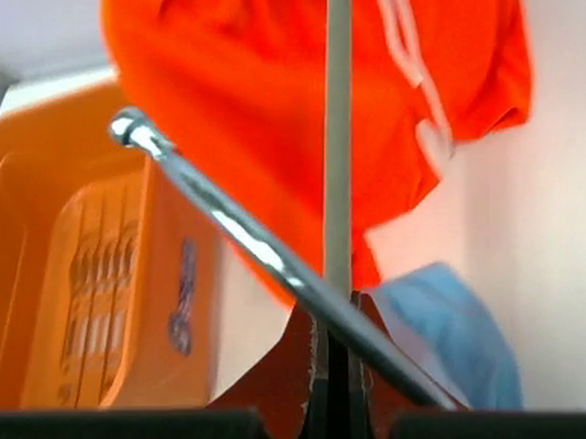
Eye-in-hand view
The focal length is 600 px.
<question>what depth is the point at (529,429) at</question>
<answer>3.2 centimetres</answer>
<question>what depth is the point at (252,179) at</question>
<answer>42.8 centimetres</answer>
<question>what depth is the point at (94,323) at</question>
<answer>71.8 centimetres</answer>
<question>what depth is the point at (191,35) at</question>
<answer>34.6 centimetres</answer>
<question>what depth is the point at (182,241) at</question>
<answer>61.4 centimetres</answer>
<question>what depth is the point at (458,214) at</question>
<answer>60.7 centimetres</answer>
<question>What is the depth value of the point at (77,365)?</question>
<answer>70.0 centimetres</answer>
